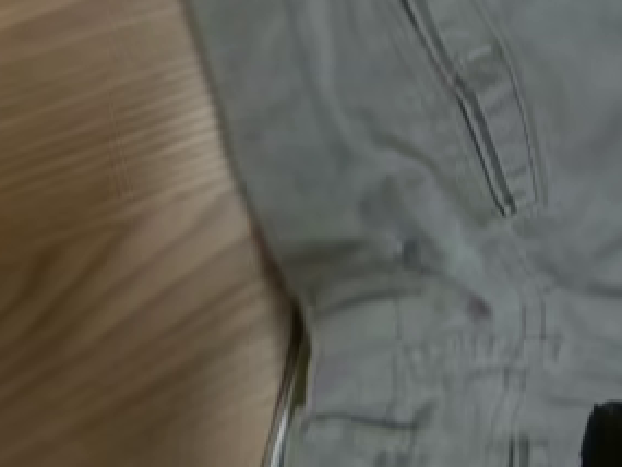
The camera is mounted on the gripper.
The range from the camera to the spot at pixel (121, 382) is 296 mm.
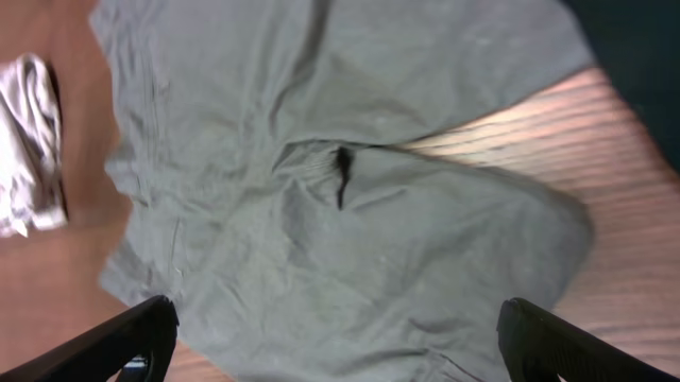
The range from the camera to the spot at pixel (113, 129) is 495 mm.
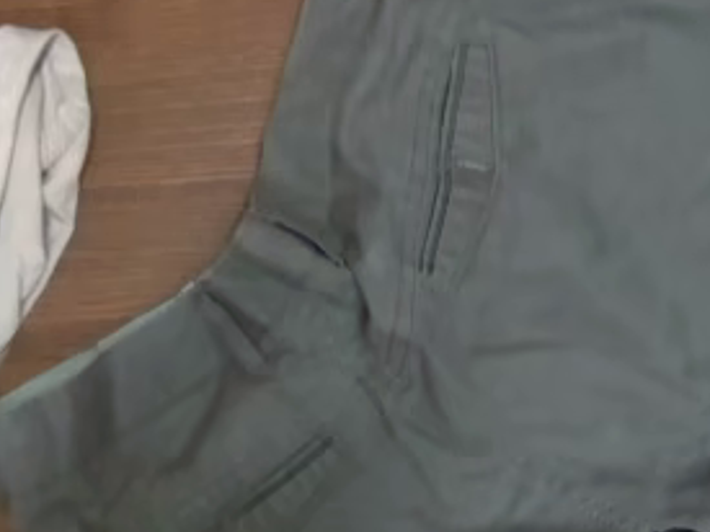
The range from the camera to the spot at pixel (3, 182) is 394 mm.
